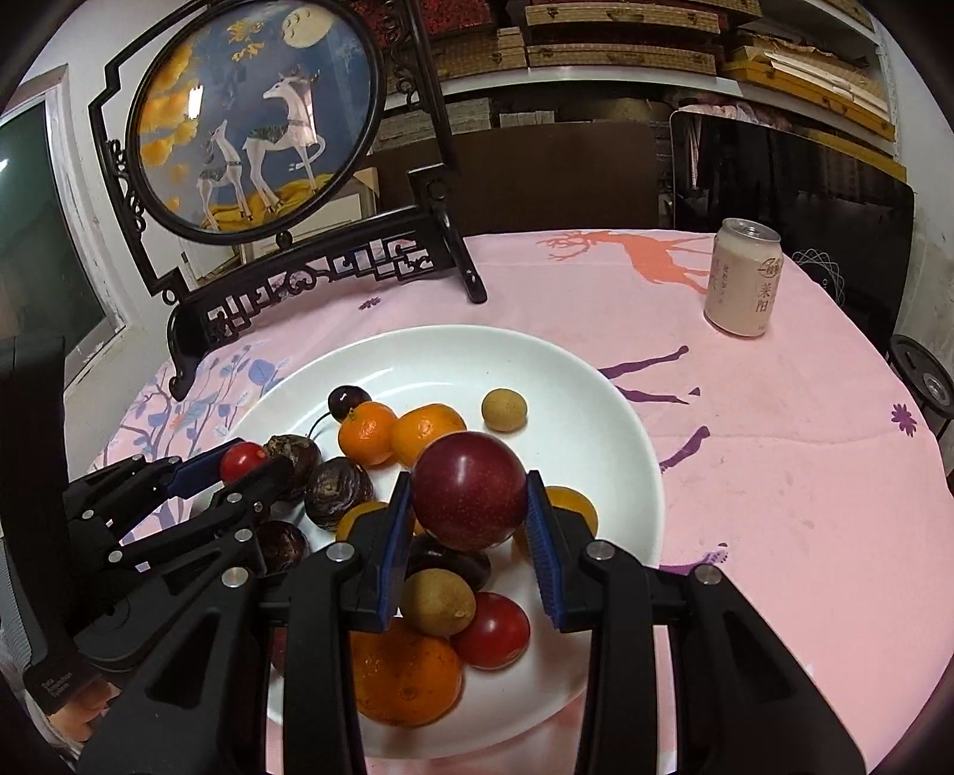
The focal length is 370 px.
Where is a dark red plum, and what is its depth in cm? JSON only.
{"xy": [468, 489], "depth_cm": 9.7}
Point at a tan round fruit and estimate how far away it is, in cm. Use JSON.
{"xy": [504, 409], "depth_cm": 20.1}
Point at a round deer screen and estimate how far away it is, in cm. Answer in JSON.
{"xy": [257, 113], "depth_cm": 24.2}
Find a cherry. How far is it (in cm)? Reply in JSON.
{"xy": [347, 401], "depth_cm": 21.5}
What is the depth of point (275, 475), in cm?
15.6
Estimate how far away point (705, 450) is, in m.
0.18
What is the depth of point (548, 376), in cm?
21.7
